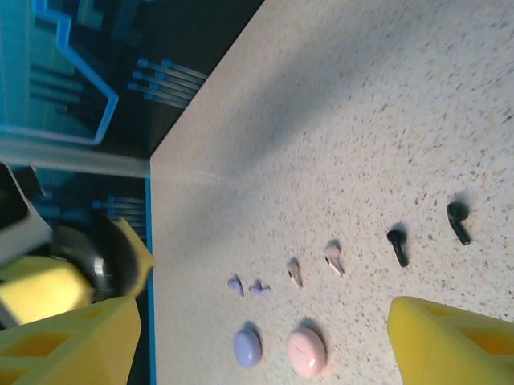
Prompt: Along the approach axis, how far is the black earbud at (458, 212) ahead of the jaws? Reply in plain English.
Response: Close to 13.5 centimetres.

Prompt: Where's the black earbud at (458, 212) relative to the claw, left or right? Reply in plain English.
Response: I'd say right.

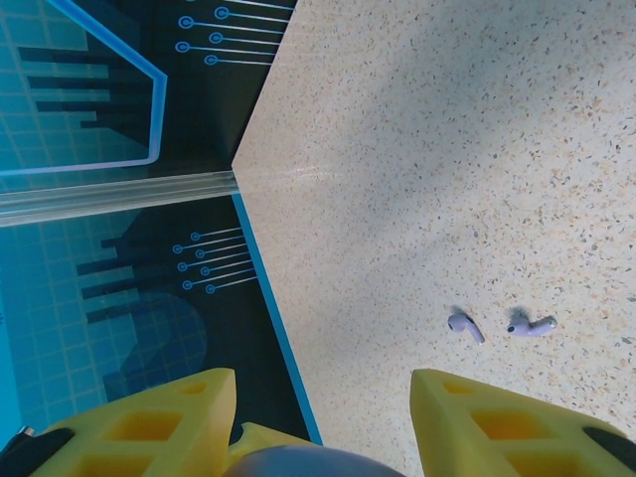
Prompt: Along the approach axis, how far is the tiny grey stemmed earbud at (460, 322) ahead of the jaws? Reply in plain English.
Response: Close to 19.7 centimetres.

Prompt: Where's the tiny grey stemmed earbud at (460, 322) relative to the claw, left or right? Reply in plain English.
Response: I'd say right.

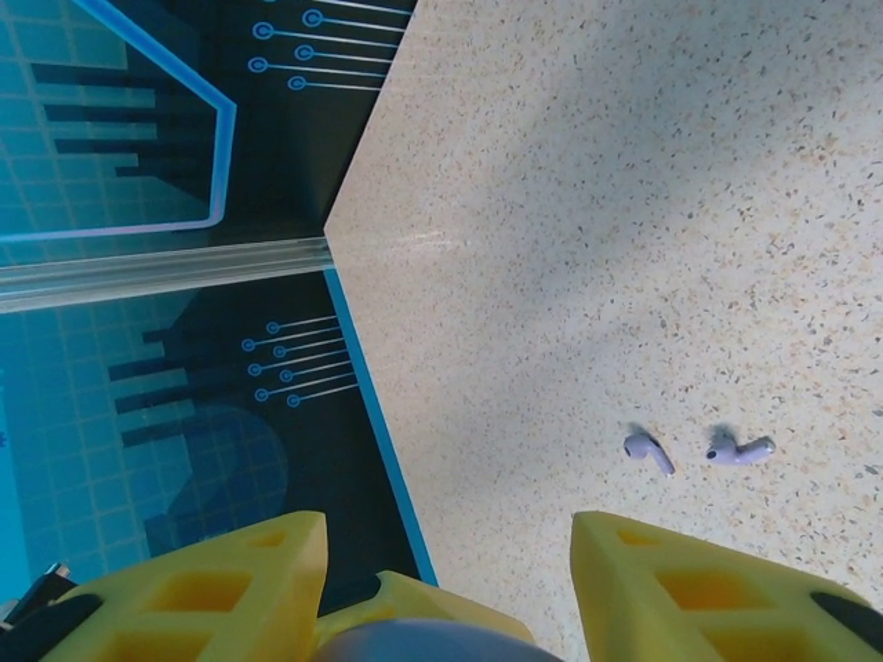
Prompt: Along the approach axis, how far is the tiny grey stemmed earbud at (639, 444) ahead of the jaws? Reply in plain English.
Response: Close to 20.0 centimetres.

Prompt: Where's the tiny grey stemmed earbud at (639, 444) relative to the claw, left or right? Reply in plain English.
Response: I'd say right.

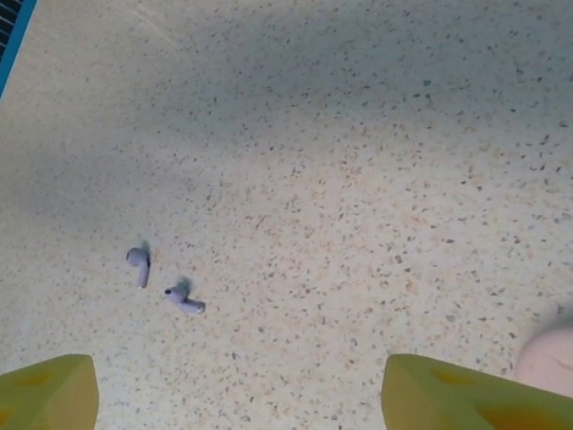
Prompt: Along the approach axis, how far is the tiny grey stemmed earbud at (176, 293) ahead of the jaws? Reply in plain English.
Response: Close to 21.0 centimetres.

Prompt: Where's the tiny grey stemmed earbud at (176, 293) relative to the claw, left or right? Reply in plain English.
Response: I'd say left.

